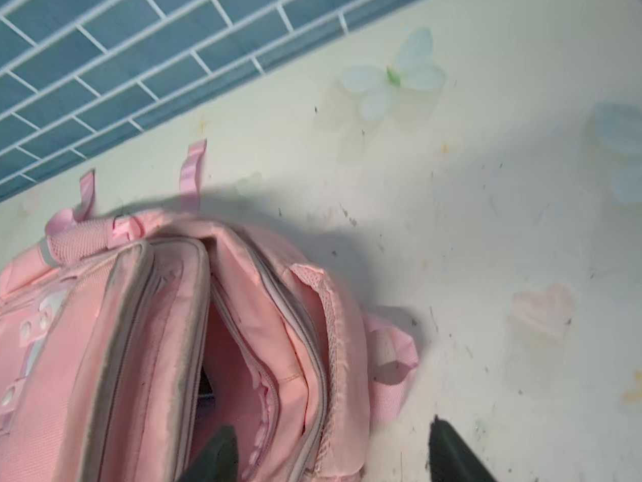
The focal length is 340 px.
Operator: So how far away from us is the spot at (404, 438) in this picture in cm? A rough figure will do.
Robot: 24 cm
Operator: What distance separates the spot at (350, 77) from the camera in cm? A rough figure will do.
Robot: 39 cm
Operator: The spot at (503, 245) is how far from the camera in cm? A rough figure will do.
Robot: 26 cm
